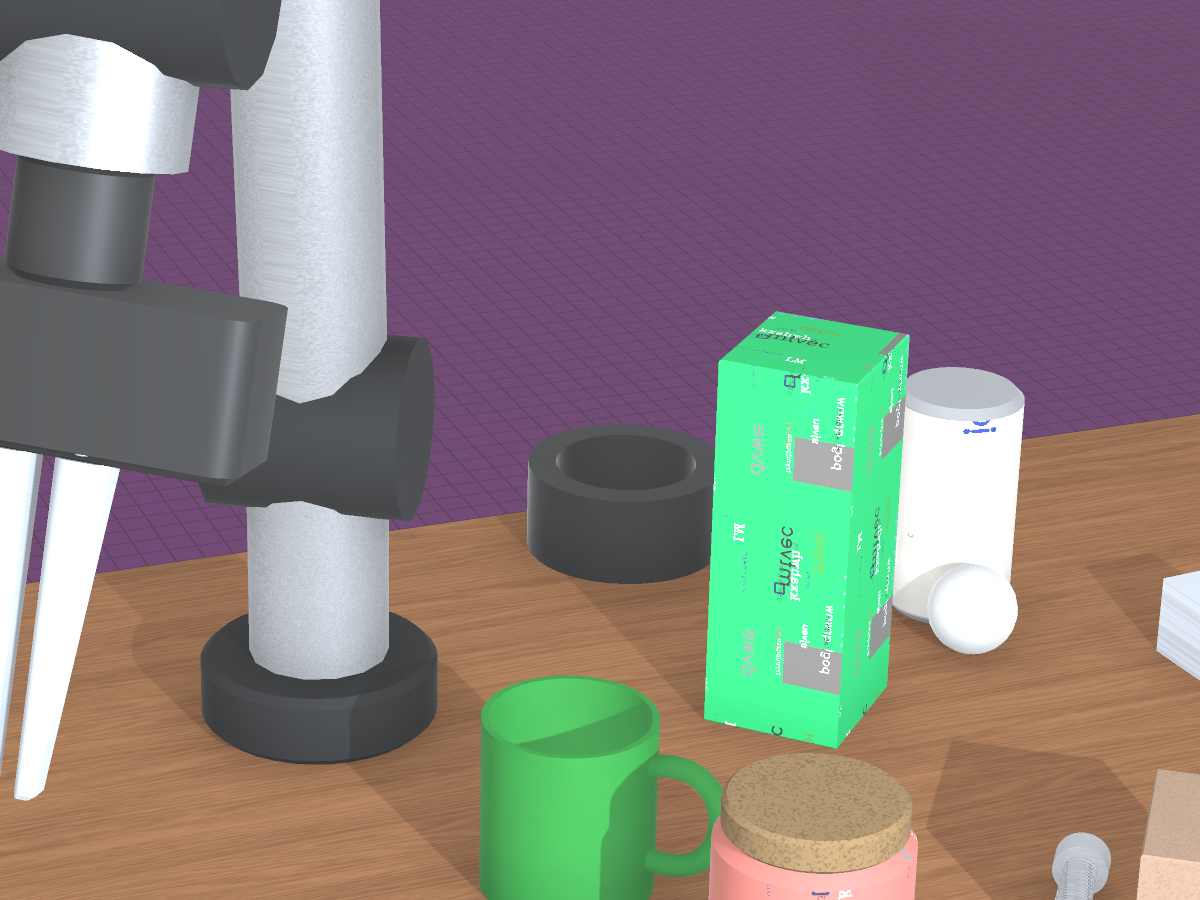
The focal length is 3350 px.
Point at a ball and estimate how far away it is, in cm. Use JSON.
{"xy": [972, 609], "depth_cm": 169.1}
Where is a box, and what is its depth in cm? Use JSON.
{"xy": [804, 526], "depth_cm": 158.2}
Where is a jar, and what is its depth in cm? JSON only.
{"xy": [813, 832], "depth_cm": 133.2}
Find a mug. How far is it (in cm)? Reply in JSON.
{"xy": [578, 799], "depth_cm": 143.8}
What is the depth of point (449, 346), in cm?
438.5
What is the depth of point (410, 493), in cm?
157.6
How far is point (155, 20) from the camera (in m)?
1.071
